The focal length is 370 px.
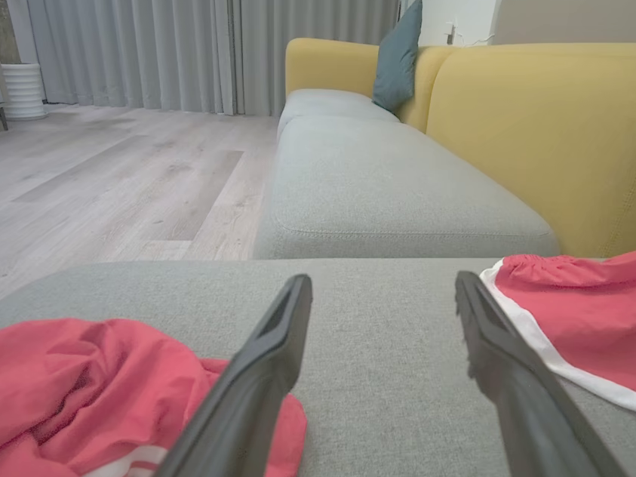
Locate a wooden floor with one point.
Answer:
[50,184]

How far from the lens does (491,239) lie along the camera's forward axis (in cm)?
60.9

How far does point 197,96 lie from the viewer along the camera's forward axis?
348.5 centimetres

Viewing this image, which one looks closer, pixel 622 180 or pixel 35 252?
pixel 622 180

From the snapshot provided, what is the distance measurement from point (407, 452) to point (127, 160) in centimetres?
219.2

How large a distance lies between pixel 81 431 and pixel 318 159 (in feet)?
2.453

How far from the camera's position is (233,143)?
2501 mm

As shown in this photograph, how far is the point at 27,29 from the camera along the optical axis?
322.2 centimetres

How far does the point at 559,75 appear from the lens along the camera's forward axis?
2.367 feet

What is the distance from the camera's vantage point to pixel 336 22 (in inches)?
128.73

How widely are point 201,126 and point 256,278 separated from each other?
282.4 cm

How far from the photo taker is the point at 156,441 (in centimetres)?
20.1

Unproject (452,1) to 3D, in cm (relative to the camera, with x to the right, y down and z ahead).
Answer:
(76.7, -136.8, 204.9)

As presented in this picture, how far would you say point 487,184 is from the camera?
2.700 ft

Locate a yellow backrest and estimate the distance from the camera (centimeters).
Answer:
(600, 130), 59.0 centimeters

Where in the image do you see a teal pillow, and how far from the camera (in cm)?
(398, 55), 170.5 cm

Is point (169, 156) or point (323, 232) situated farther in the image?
point (169, 156)

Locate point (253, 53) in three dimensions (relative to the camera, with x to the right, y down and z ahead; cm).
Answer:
(-54.0, -160.4, 336.7)

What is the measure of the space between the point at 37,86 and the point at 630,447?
352.2cm

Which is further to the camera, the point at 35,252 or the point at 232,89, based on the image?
the point at 232,89
